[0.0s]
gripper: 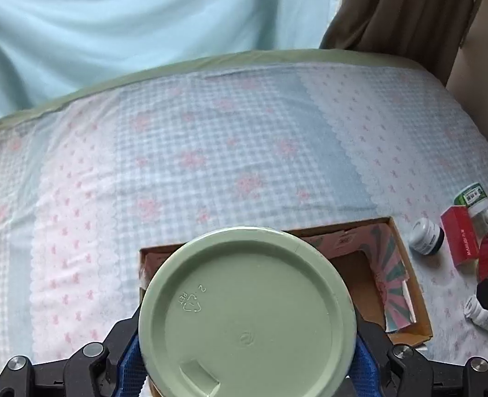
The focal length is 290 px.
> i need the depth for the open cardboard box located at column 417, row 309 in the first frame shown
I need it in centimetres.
approx. 27.4 cm
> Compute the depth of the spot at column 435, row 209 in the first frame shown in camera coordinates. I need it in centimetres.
approx. 45.1 cm
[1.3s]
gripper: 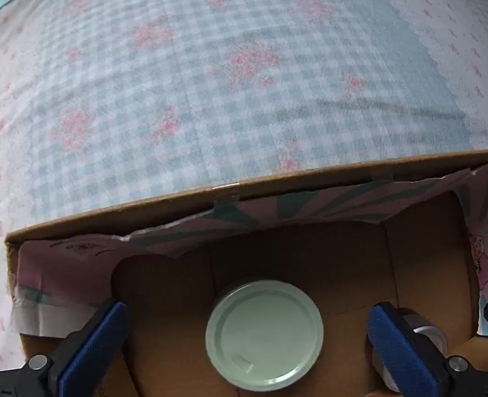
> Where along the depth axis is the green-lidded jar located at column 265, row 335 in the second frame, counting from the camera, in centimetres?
approx. 14.8 cm
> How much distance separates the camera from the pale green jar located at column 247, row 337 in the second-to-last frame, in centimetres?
approx. 7.8 cm
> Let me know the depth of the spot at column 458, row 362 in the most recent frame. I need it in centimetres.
approx. 5.8 cm
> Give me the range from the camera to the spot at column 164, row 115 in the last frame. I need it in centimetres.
approx. 22.0 cm
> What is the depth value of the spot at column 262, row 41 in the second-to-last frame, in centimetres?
approx. 89.3 cm
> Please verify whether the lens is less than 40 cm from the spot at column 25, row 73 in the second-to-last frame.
no
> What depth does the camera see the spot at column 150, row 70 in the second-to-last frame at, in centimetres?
approx. 64.5 cm
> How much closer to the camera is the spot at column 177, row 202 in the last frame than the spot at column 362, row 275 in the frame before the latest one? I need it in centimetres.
27.7 cm
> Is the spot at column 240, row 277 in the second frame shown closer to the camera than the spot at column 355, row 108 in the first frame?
yes
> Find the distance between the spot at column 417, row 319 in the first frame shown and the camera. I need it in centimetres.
approx. 27.1 cm
